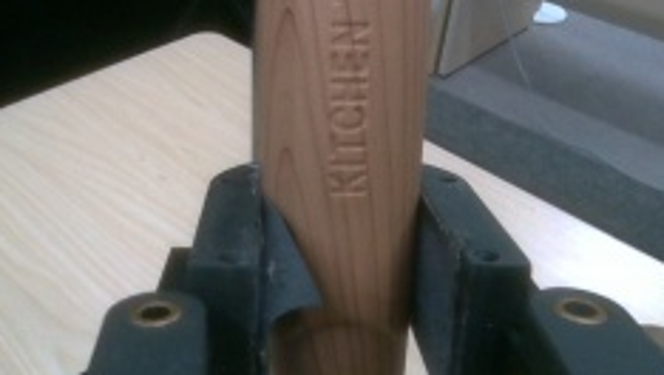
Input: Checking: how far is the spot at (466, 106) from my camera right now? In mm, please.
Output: 2155 millimetres.
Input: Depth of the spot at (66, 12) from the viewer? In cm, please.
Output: 136.1 centimetres.
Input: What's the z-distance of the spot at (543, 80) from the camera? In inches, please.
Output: 91.8 inches.
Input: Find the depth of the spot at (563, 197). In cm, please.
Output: 183.4 centimetres.
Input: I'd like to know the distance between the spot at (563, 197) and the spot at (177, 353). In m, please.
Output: 1.895 metres.
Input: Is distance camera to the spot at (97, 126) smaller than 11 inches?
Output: No.
